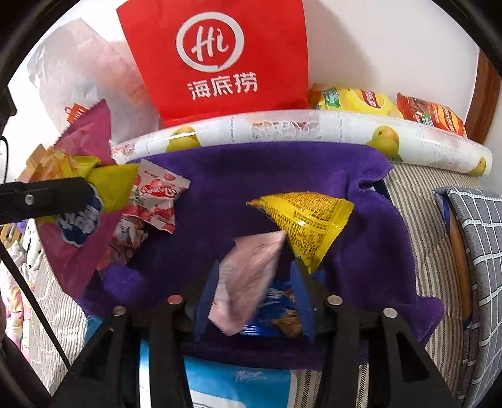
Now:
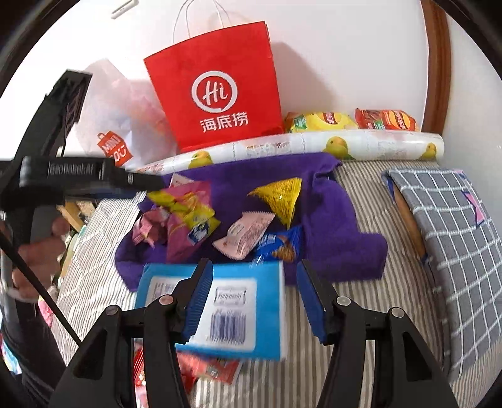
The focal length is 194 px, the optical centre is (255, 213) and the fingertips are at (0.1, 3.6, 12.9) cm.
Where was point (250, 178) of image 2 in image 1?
[253, 174]
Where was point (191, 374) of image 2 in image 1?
out of view
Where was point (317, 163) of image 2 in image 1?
[359, 162]
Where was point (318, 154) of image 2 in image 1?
[361, 149]
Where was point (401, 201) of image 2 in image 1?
[456, 234]
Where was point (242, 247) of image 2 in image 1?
[235, 309]
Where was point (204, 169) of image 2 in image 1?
[186, 155]
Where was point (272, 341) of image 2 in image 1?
out of view
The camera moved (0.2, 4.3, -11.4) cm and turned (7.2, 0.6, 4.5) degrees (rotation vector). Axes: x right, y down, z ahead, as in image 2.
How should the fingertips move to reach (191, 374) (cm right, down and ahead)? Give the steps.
Match in image 1: out of view, so can't triangulate
Estimated depth ≈ 13.6 cm
Right of the camera ≈ -6.4 cm
Down from the camera ≈ 16.2 cm
Offset = (right, down, depth) − fingertips = (-6.4, 16.2, 13.6) − (0.1, 3.6, 12.9) = (-6.5, 12.6, 0.7) cm
Is that point where the fingertips would close? no
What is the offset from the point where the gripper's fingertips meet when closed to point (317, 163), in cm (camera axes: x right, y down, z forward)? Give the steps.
Match in image 1: (359, 162)
Lens distortion: too large to triangulate
Estimated depth ≈ 30.0 cm
Right of the camera ≈ 10.2 cm
Down from the camera ≈ -8.3 cm
Offset = (right, down, depth) − fingertips = (10.2, -8.3, 30.0) − (0.1, 3.6, 12.9) = (10.1, -11.9, 17.1) cm
Is that point where the fingertips would close? no
